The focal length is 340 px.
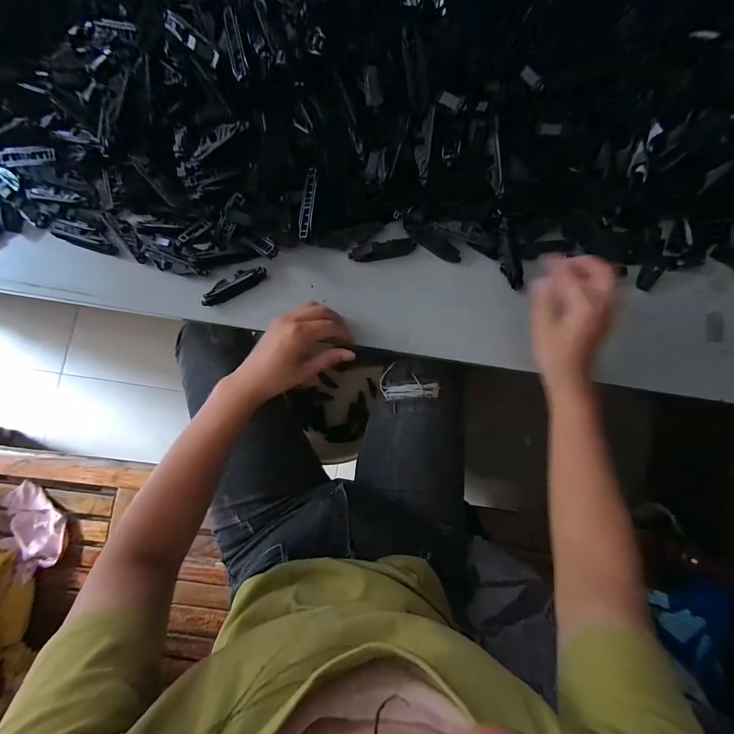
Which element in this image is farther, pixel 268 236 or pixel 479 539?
pixel 479 539

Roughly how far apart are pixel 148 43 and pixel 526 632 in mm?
861

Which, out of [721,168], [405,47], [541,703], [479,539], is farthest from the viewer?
[479,539]

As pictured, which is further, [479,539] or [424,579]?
[479,539]

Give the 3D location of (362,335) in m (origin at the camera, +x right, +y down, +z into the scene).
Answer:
(-0.007, -0.043, 0.465)

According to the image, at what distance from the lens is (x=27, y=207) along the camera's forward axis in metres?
0.41

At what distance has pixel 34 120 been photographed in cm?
39.6

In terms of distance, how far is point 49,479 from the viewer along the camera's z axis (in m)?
0.65

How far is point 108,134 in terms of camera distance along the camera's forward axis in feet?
1.27

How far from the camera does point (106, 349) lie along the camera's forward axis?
110.3 centimetres

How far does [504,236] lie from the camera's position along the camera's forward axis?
1.315 feet

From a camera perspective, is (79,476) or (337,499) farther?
(79,476)

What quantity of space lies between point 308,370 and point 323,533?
197 millimetres

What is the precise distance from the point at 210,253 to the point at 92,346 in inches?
38.15

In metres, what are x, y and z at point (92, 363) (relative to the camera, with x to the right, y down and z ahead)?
(-0.888, -0.013, 1.104)

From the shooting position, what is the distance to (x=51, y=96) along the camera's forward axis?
0.39m

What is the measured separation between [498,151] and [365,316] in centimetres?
23.8

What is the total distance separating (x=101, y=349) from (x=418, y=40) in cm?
120.8

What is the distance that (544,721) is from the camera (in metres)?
0.20

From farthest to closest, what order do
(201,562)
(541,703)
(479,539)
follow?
(201,562)
(479,539)
(541,703)

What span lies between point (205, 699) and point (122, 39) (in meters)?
0.62

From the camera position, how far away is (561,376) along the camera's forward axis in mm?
344

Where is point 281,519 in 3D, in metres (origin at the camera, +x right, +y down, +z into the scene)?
(-0.115, 0.206, 0.462)
